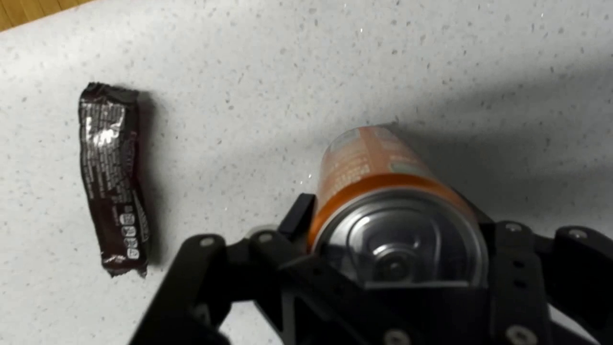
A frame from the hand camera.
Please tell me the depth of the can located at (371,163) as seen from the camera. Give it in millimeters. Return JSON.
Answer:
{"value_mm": 127}
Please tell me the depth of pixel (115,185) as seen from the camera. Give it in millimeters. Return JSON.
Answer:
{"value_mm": 204}
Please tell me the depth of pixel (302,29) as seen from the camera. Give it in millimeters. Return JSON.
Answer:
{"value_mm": 197}
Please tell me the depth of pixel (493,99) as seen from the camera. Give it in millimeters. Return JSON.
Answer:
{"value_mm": 201}
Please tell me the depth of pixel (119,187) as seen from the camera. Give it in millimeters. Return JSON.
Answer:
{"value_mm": 204}
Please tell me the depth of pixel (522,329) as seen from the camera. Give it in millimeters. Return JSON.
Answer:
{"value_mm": 72}
